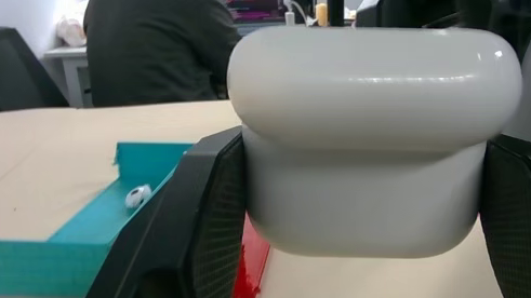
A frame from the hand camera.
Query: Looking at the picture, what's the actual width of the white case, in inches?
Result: 1.9 inches
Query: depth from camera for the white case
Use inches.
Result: That's 3.0 inches.
